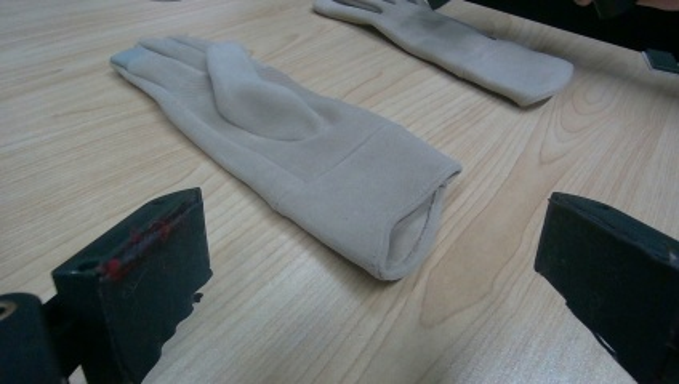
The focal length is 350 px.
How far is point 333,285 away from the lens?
0.136 metres

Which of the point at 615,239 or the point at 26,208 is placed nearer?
the point at 615,239

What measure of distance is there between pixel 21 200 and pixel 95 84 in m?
0.108

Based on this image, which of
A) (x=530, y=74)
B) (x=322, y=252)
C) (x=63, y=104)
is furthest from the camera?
(x=530, y=74)

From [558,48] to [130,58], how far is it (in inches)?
14.02

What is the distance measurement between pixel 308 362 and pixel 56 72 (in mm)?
263

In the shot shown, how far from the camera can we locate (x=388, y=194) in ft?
0.527

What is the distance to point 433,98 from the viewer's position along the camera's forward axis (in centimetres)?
24.2

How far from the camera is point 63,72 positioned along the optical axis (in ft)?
0.784

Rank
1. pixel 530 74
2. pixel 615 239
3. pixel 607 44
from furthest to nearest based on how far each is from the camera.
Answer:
pixel 607 44
pixel 530 74
pixel 615 239

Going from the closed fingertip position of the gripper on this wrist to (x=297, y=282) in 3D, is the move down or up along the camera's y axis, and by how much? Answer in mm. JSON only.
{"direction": "down", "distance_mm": 28}

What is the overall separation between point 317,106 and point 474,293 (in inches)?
5.23

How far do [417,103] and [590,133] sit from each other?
0.112 metres

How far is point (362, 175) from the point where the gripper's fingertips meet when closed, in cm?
5.9

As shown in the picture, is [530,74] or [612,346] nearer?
[612,346]

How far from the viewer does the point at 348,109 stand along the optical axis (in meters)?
0.201

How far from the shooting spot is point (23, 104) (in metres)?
0.209

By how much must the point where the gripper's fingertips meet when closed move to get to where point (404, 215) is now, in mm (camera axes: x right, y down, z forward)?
(18, 2, 36)

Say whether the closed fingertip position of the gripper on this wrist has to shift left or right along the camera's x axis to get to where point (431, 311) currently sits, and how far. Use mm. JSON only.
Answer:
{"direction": "right", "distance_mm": 25}

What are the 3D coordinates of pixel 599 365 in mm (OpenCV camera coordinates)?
(90, 60, 120)

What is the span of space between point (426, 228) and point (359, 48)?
7.81 inches

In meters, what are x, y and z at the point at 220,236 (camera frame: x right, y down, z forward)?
(-0.051, 0.019, 0.149)

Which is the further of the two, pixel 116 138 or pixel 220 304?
pixel 116 138

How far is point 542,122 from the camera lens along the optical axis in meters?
0.228

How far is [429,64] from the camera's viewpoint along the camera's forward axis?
0.280 m

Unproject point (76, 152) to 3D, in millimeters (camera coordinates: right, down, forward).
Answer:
(-138, -21, 181)

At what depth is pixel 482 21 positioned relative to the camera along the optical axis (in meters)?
0.355
